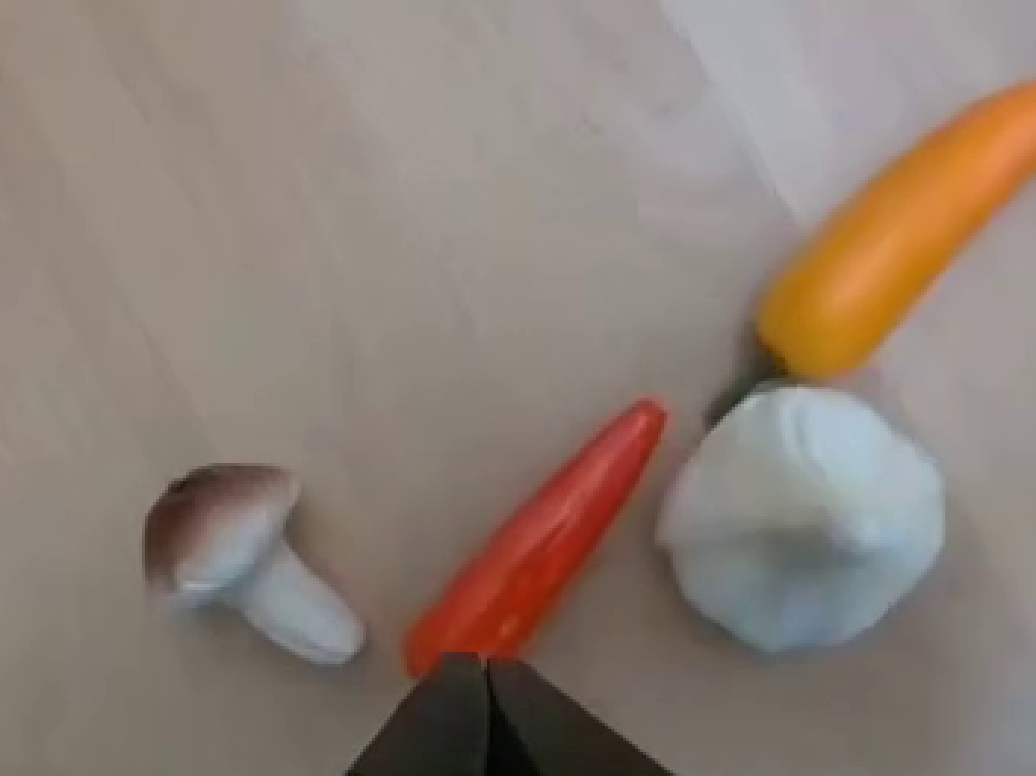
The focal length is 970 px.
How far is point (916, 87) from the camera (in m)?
0.13
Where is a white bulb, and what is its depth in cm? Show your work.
Pixel: (804, 503)
Edges: (721, 624), (881, 420)
Size in the image = sqrt((881 - 721)^2 + (624 - 420)^2) = 259 px
Actual size: about 3.3 cm
Depth = focal length * actual size / size in the image = 970 * 3.3 / 259 = 12.4 cm
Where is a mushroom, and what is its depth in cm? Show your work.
Pixel: (222, 556)
Edges: (242, 611), (296, 480)
Size in the image = sqrt((296 - 242)^2 + (611 - 480)^2) = 142 px
Actual size: about 2.1 cm
Depth = focal length * actual size / size in the image = 970 * 2.1 / 142 = 14.3 cm
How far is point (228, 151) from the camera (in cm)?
15.4
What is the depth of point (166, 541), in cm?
13.8
